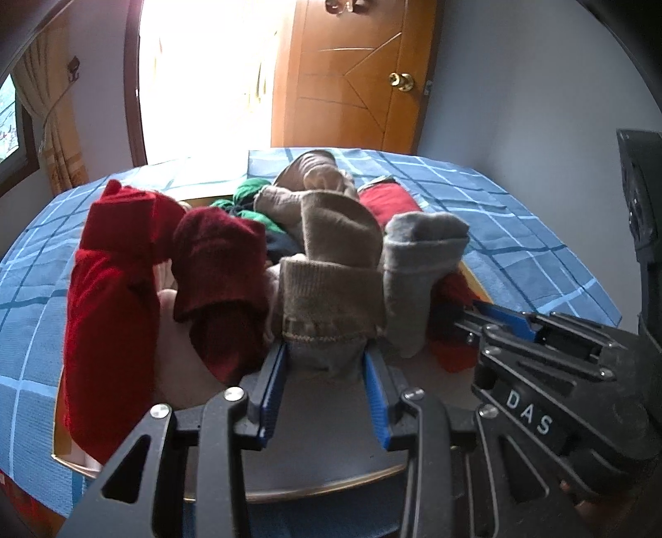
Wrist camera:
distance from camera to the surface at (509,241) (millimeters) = 304
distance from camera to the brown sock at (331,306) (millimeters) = 107
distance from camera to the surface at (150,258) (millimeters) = 104
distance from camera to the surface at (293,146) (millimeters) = 1144
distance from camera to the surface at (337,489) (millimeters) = 81
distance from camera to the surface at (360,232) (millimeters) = 115
